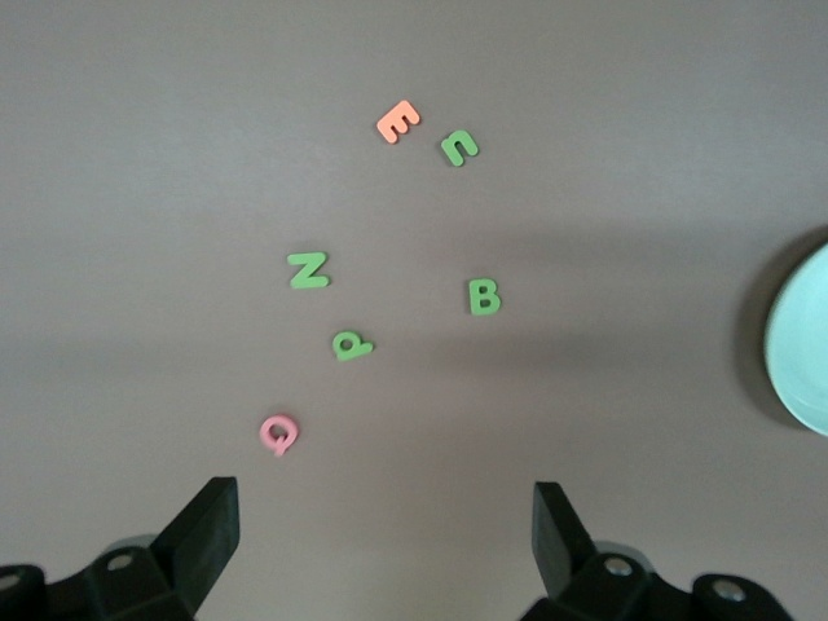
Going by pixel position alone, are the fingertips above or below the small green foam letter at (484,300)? The fingertips appear below the small green foam letter at (484,300) in the picture.
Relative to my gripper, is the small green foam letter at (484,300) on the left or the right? Hmm, right.
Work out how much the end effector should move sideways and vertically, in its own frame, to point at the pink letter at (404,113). It's 1 mm left and 203 mm up.
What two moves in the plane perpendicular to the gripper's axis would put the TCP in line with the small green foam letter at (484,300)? Move 68 mm right and 51 mm up.
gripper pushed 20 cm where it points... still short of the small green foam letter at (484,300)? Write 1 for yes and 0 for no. 1
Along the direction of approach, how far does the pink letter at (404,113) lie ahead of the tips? Roughly 254 mm ahead of the tips.
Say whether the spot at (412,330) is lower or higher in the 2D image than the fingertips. The spot at (412,330) is higher in the 2D image.
